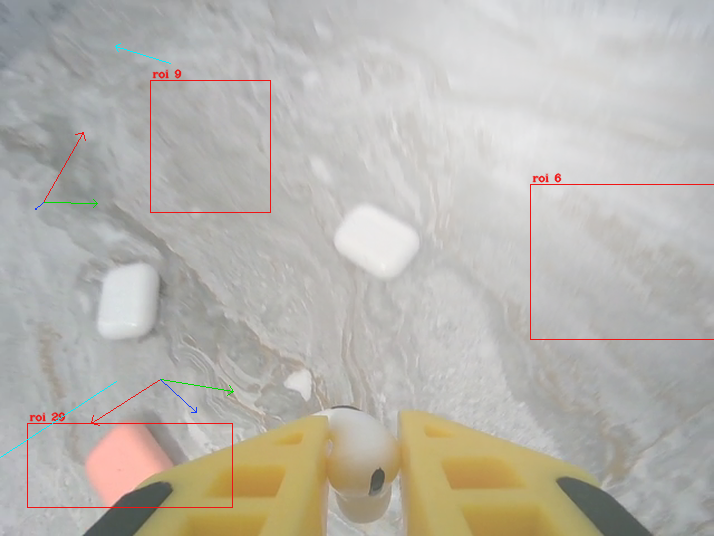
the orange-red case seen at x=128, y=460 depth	276 mm.
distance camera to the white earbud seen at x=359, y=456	85 mm.
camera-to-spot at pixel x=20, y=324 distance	357 mm.
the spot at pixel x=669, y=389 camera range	260 mm.
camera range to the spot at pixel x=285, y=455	72 mm.
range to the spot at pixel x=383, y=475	85 mm.
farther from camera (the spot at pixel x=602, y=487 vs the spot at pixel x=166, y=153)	The spot at pixel x=166, y=153.
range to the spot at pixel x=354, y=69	416 mm.
